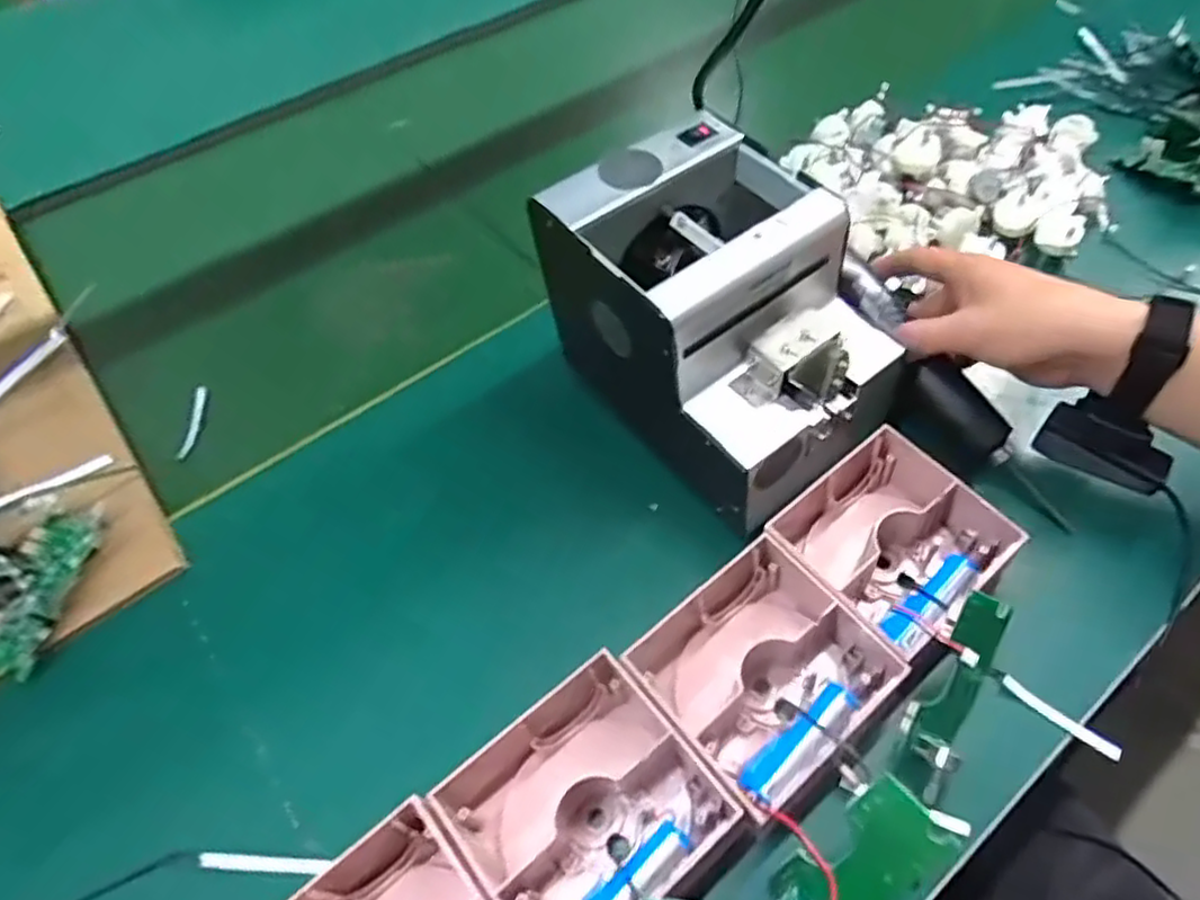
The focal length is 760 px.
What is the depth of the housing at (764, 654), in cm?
38.7
